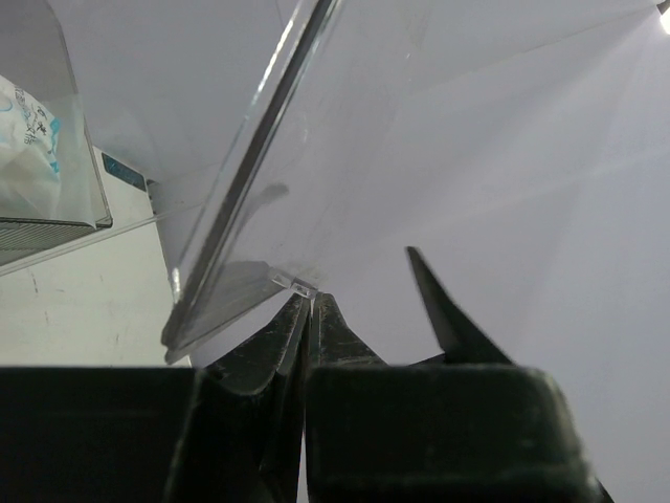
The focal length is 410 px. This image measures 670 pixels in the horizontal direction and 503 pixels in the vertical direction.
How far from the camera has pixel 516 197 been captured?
69.7 cm

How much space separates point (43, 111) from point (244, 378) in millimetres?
287

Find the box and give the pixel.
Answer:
(251,189)

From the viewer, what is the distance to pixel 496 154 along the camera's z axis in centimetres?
71.2

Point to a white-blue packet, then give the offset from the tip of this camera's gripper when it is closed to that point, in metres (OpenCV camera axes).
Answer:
(27,130), offset (-0.174, -0.092, 0.094)

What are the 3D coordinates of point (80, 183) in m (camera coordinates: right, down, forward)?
(-0.176, -0.051, 0.291)

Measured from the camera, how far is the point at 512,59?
728mm

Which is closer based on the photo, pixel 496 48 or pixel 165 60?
pixel 165 60

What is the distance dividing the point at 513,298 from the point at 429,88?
1.309 ft

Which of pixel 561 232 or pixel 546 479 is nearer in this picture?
pixel 546 479

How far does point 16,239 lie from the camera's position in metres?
0.256

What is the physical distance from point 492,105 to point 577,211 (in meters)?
0.233

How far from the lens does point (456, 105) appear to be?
734 mm

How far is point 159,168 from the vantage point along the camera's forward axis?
0.741m

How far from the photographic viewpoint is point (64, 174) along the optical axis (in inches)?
11.08

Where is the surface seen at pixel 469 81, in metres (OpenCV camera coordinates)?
(0.256, -0.313, 0.735)

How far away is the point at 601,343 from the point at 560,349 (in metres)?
0.062

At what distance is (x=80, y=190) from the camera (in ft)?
0.945

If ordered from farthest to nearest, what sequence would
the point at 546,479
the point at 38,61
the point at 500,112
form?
1. the point at 500,112
2. the point at 38,61
3. the point at 546,479
